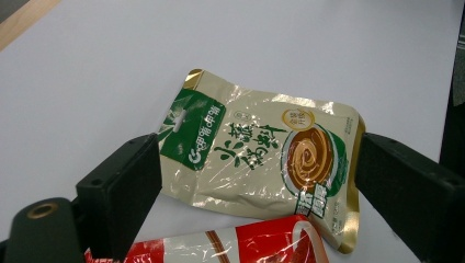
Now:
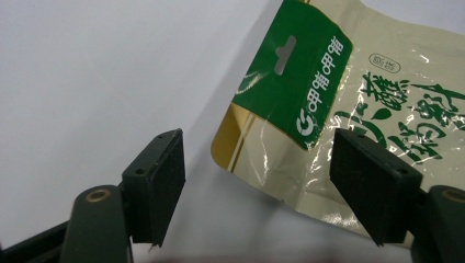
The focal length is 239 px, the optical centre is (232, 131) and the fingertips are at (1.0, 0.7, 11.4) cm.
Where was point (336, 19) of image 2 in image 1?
[213, 95]
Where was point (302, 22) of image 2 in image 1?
[190, 101]
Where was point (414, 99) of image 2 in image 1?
[255, 134]
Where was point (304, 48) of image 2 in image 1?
[192, 115]
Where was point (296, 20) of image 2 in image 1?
[186, 100]
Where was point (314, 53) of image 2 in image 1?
[199, 116]
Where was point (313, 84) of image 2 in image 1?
[199, 134]
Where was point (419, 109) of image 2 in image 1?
[258, 139]
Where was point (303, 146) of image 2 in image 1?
[193, 169]
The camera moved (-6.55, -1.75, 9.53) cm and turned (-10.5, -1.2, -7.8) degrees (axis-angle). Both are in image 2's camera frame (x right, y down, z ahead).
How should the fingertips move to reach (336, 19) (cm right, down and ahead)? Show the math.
Same point in image 1: (213, 95)
Lens distortion: small
Corrected for the turn = (213, 95) rotated by (10.5, 1.2, 7.8) degrees = (226, 47)
Parallax in x = 226 - 336 = -110 px
Pixels from centre = 226 - 232 = -6 px
Depth = (focal length · move right - pixels from centre · move ahead) / parallax = (239 · (-6.55) - (-6) · 9.53) / (-110) = (-1565.45 - (-57.18)) / (-110) = -1508.27 / (-110) = 13.7 cm
Right of the camera = (x - centre x) · depth / focal length = (336 - 232) · 13.7 / 239 = 6.0 cm
Down from the camera = (y - centre y) · depth / focal length = (19 - 131) · 13.7 / 239 = -6.4 cm
From the fingertips = (right, down, depth) - fingertips = (6.0, -6.4, 13.7) - (1.0, 0.7, 11.4) = (5.0, -7.1, 2.3) cm
Between the fingers? no
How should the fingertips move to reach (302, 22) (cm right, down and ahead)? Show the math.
Same point in image 1: (190, 101)
Lens distortion: small
Corrected for the turn = (190, 101) rotated by (10.5, 1.2, 7.8) degrees = (201, 50)
Parallax in x = 201 - 302 = -101 px
Pixels from centre = 201 - 232 = -31 px
Depth = (focal length · move right - pixels from centre · move ahead) / parallax = (239 · (-6.55) - (-31) · 9.53) / (-101) = (-1565.45 - (-295.43)) / (-101) = -1270.02 / (-101) = 12.6 cm
Right of the camera = (x - centre x) · depth / focal length = (302 - 232) · 12.6 / 239 = 3.7 cm
Down from the camera = (y - centre y) · depth / focal length = (22 - 131) · 12.6 / 239 = -5.7 cm
From the fingertips = (right, down, depth) - fingertips = (3.7, -5.7, 12.6) - (1.0, 0.7, 11.4) = (2.7, -6.4, 1.2) cm
Between the fingers? no
